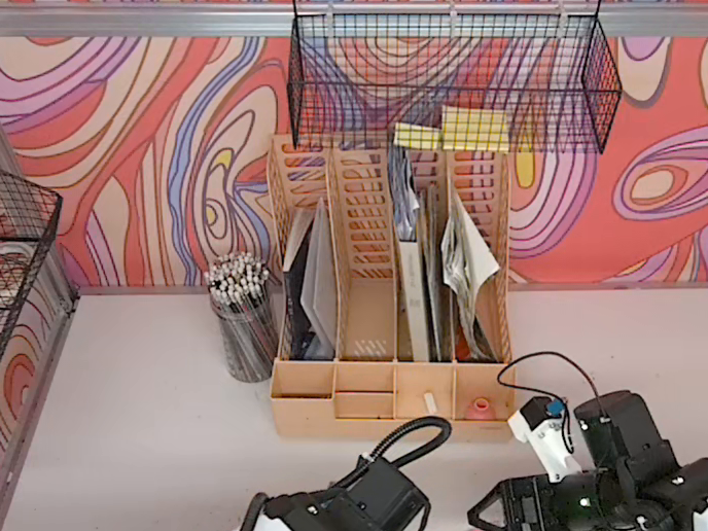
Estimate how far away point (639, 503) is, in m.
0.65
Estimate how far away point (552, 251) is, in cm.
122.2
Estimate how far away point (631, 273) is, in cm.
125.7
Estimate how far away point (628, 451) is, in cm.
68.2
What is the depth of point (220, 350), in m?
1.08
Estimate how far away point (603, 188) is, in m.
1.14
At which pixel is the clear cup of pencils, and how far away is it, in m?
(244, 294), 0.977 m
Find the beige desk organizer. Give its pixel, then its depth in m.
(398, 260), 0.880 m
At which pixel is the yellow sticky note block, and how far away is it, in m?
(460, 132), 0.844 m
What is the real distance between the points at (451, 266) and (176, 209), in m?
0.46
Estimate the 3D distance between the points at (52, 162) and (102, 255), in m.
0.19
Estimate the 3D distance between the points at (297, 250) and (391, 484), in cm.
45.3
